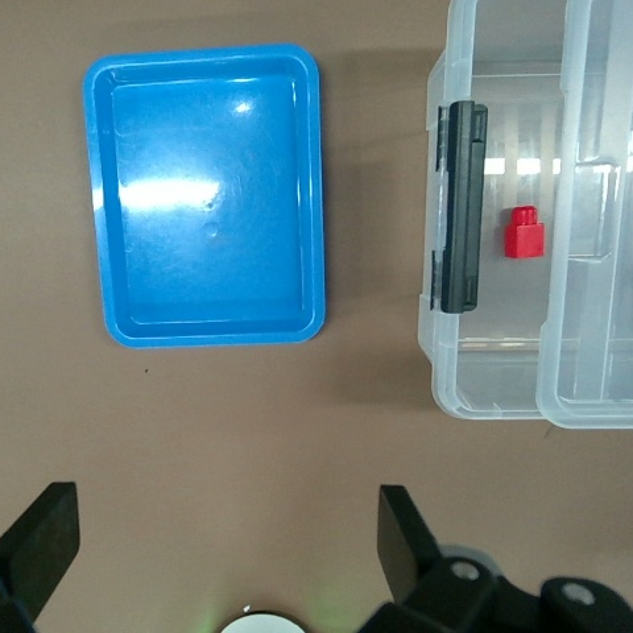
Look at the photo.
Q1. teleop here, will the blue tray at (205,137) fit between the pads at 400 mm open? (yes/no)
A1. yes

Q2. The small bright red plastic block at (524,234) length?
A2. About 58 mm, I think.

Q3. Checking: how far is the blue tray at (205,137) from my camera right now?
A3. 597 mm from the camera.

